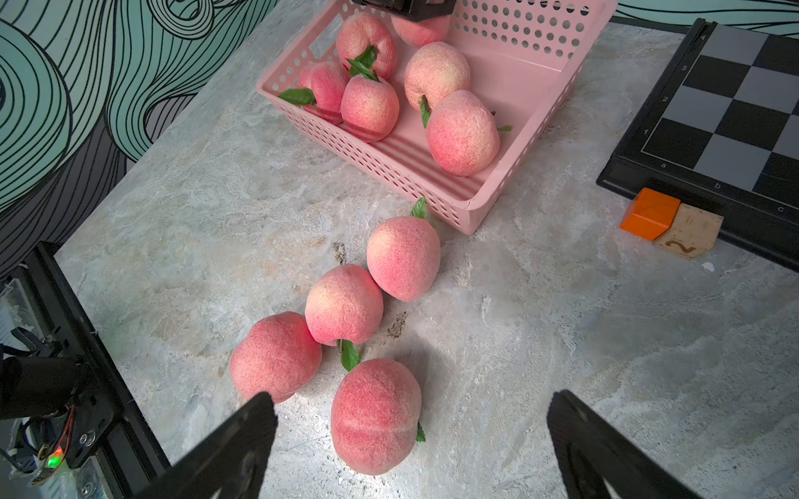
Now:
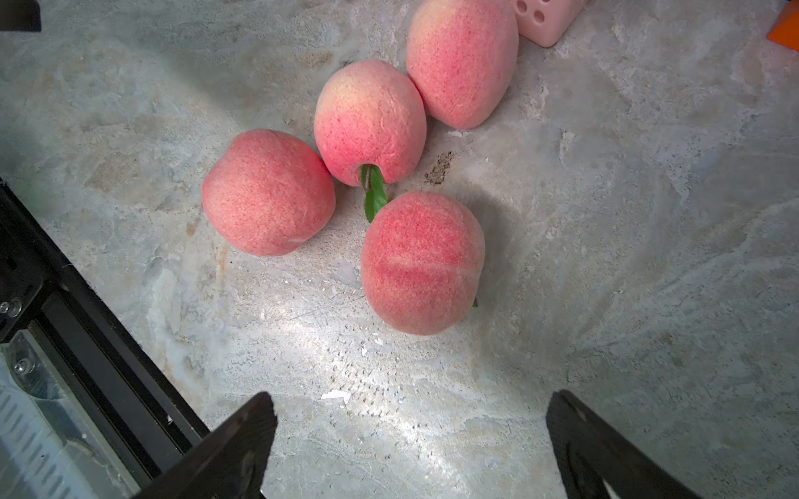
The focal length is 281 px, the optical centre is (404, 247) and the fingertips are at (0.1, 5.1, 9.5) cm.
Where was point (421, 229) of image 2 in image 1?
[364, 401]
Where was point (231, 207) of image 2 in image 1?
[247, 378]
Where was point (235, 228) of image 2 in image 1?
[249, 391]
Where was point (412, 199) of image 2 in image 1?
[361, 374]
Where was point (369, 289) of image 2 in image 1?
[333, 441]
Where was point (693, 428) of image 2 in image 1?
out of view
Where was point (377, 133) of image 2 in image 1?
[342, 324]
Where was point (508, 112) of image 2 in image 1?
[444, 281]
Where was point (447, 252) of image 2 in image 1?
[380, 418]
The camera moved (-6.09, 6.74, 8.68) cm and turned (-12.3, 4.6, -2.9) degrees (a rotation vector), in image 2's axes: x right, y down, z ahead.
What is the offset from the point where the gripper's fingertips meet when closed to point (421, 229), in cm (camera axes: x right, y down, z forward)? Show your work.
Match in image 1: (364, 401)
Lens distortion: small, but non-square pixels can throw off triangulation
Depth ≈ 14.1 cm
Right of the camera = (x - centre x) × depth / focal length = (421 - 404) × 14.1 / 281 = 0.9 cm
Down from the camera = (y - centre y) × depth / focal length = (229 - 247) × 14.1 / 281 = -0.9 cm
From the fingertips = (right, down, depth) - fingertips = (0.9, -0.9, 14.1) - (0.1, 5.1, 9.5) = (0.8, -6.0, 4.6) cm
If I closed now, would that point be between the fingertips? no
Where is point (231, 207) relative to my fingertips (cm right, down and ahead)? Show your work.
Match in image 1: (247, 378)
Lens distortion: small, but non-square pixels can throw off triangulation
Depth ≈ 16.2 cm
Right of the camera = (x - centre x) × depth / focal length = (231 - 404) × 16.2 / 281 = -10.0 cm
Down from the camera = (y - centre y) × depth / focal length = (207 - 247) × 16.2 / 281 = -2.3 cm
From the fingertips = (right, down, depth) - fingertips = (-10.0, -2.3, 16.2) - (0.1, 5.1, 9.5) = (-10.1, -7.4, 6.7) cm
If I closed now, would that point be between the fingertips? no
